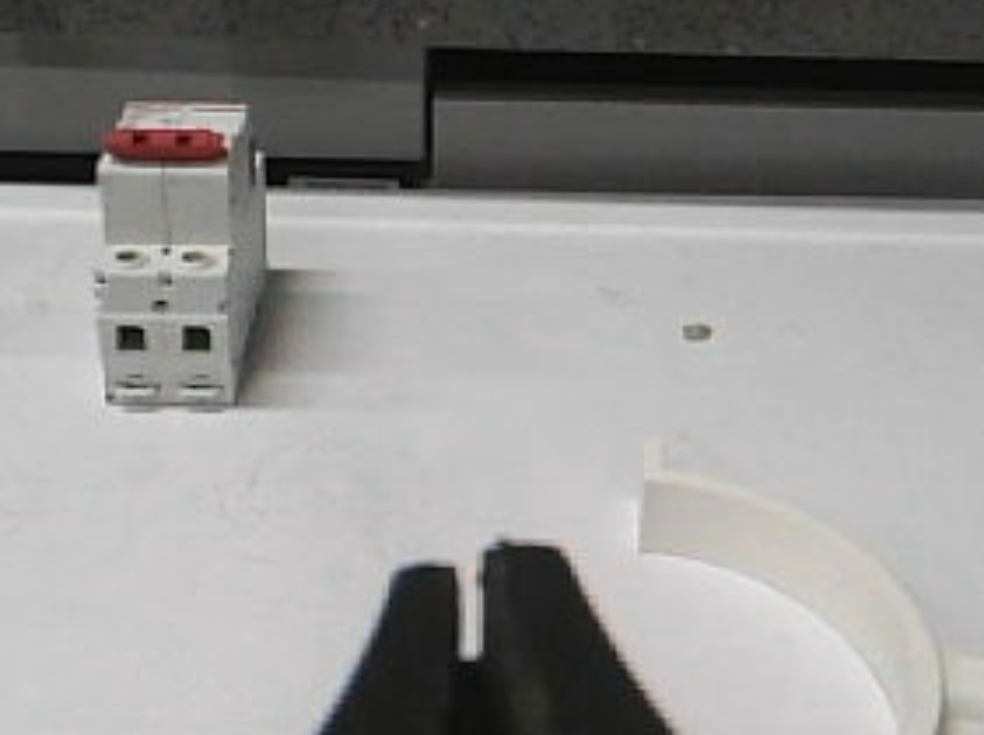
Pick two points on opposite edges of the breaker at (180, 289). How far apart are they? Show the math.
Actual span ≈ 8.3 cm
Edges: (180, 103), (180, 404)
Span in pixels = 404 - 103 = 301 px
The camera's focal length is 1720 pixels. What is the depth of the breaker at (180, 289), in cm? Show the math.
Distance = focal length * actual span / span in pixels = 1720 * 8.3 / 301 = 47.4 cm
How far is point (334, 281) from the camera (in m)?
0.536
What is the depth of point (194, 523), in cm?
42.7
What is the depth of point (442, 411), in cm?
47.2
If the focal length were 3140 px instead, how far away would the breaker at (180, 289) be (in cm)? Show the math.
Distance = focal length * actual span / span in pixels = 3140 * 8.3 / 301 = 86.6 cm
